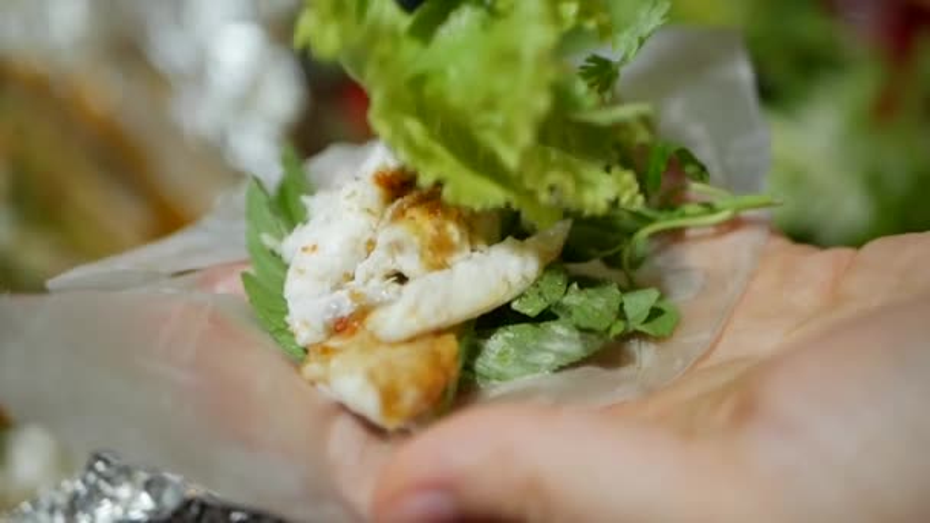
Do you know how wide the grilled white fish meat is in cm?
Approximately 4.2 cm

